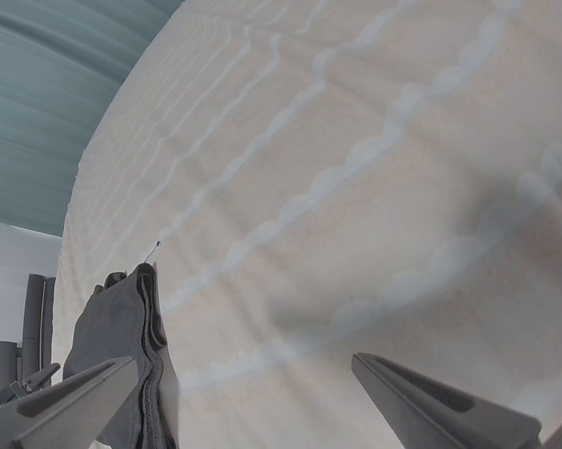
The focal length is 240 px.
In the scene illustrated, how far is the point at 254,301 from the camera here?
5.97 inches

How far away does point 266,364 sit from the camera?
5.18 inches

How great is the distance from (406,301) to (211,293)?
0.446 feet

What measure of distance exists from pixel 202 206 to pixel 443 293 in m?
0.195

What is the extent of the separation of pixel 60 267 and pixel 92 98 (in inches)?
44.06

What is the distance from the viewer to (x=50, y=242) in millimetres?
1599

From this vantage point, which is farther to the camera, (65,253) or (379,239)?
(65,253)

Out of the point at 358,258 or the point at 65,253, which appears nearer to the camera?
the point at 358,258

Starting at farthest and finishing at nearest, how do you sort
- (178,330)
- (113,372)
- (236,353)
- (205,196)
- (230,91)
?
(230,91) > (205,196) > (178,330) > (236,353) > (113,372)

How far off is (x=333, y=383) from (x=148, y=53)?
1.103m

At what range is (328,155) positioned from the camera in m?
0.153

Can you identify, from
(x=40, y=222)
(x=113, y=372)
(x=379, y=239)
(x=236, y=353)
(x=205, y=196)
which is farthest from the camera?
(x=40, y=222)

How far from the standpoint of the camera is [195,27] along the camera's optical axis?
433 mm

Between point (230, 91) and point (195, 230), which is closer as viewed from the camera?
point (195, 230)

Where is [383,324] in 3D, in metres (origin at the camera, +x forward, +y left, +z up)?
(0.106, -0.051, -0.047)

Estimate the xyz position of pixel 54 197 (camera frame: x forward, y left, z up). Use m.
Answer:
(1.431, 1.885, 0.273)

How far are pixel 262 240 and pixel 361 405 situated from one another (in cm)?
11.6

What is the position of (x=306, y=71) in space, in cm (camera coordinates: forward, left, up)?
(18.3, -2.5, 12.8)

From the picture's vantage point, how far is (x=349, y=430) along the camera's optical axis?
94 mm

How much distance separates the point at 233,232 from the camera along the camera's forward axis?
181 millimetres

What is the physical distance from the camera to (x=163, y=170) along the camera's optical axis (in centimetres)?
28.4

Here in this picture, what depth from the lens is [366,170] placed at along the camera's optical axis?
5.35 inches

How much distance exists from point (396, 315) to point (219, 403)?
0.133 metres
